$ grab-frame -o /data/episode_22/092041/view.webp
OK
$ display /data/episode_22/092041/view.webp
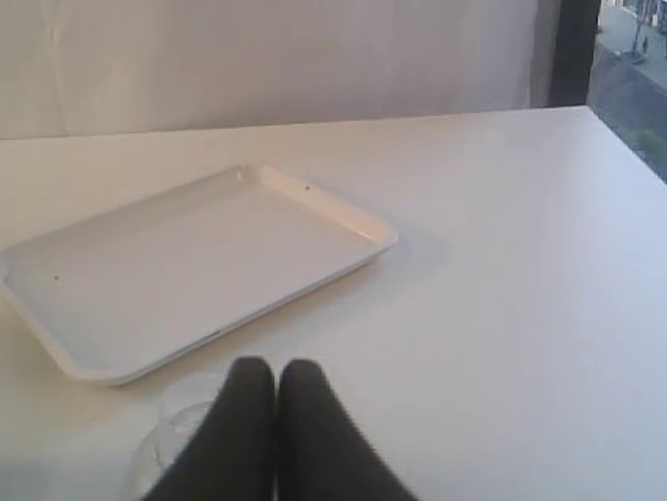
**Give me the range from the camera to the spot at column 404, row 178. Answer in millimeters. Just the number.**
628

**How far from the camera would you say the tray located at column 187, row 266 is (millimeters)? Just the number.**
515

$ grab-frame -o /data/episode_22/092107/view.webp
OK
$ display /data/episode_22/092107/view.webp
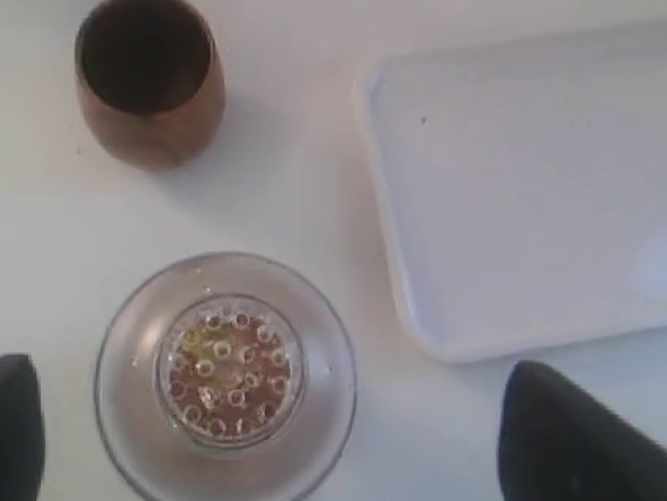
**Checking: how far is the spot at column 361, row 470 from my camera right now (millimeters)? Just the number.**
400

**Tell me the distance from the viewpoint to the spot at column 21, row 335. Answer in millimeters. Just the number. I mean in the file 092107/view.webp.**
391

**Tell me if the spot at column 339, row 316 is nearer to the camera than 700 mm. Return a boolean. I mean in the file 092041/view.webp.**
True

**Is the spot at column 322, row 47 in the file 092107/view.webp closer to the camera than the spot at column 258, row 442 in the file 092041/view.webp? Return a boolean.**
False

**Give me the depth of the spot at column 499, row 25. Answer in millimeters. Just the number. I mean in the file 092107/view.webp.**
473

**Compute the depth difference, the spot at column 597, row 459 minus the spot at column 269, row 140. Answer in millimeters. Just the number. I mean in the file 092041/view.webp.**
-343

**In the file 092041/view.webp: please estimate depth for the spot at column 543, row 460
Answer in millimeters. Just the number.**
363

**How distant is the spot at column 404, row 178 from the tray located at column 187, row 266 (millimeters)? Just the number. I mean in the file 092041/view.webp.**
204

